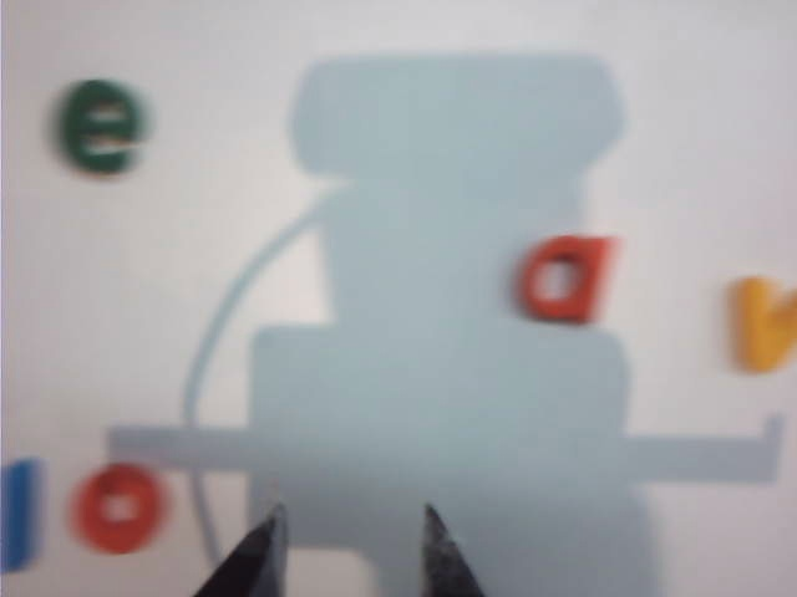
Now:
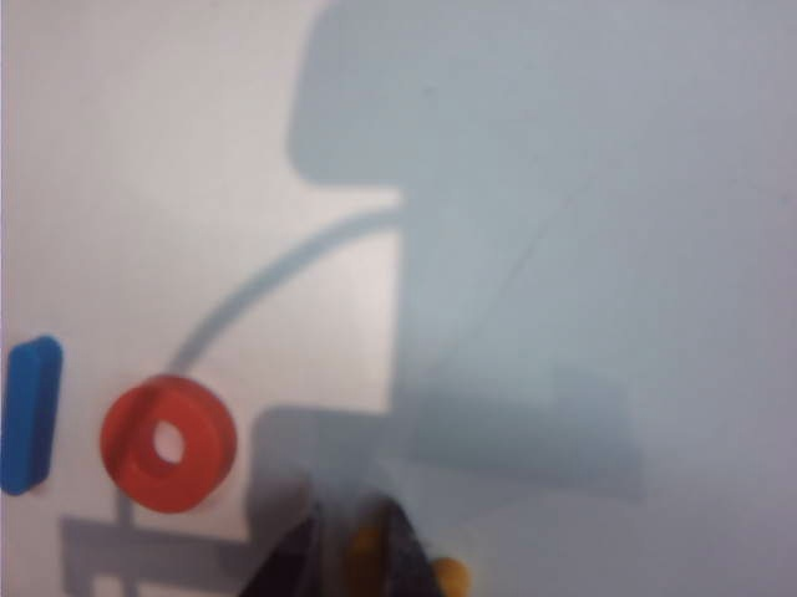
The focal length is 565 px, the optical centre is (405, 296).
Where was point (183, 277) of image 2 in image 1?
[117, 398]
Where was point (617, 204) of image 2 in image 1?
[361, 304]
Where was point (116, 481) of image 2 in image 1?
[96, 541]
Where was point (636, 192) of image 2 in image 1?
[369, 296]
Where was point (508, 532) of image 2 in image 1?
[351, 505]
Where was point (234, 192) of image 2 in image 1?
[141, 339]
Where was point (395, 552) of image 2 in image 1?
on the gripper
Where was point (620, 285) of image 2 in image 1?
[374, 347]
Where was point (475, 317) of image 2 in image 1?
[301, 382]
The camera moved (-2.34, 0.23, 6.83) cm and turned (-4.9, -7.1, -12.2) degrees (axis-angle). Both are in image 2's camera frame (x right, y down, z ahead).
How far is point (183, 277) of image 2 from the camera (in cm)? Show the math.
Match in image 1: (117, 398)
Lens distortion: small
Without the rotation = (117, 398) rotated by (4.9, 7.1, 12.2) degrees = (193, 293)
Disparity in y = 293 - 277 = 16 px
Pixels from centre = 293 - 296 = -3 px
Depth = (focal length * move down - pixels from centre * move ahead) / disparity = (565 * 0.23 - (-3) * 6.83) / 16 = (129.95 - (-20.49)) / 16 = 150.44 / 16 = 9.4 cm
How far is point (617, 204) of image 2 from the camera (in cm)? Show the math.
Match in image 1: (361, 304)
Lens distortion: small
Without the rotation = (361, 304) rotated by (4.9, 7.1, 12.2) degrees = (435, 254)
Disparity in x = 435 - 617 = -182 px
Pixels from centre = 435 - 405 = 30 px
Depth = (focal length * move right - pixels from centre * move ahead) / disparity = (565 * (-2.34) - 30 * 6.83) / (-182) = (-1322.1 - 204.9) / (-182) = -1527 / (-182) = 8.4 cm
